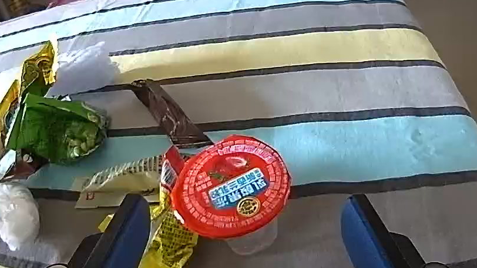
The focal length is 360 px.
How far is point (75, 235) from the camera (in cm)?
17.7
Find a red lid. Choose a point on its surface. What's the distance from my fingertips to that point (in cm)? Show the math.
Where the fingertips would meet: at (245, 210), depth ≈ 12.9 cm
Red lid: at (227, 191), depth ≈ 13.7 cm
Ahead = object depth − fingertip depth = 13.7 − 12.9 = 0.8 cm
Right of the fingertips ≈ -0.7 cm
Down from the fingertips ≈ -0.5 cm
Straight-line distance = √(ahead² + right² + down²) = √(0.8² + (-0.7)² + (-0.5)²) = 1.2 cm
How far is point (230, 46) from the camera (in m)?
0.293
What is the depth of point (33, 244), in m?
0.174
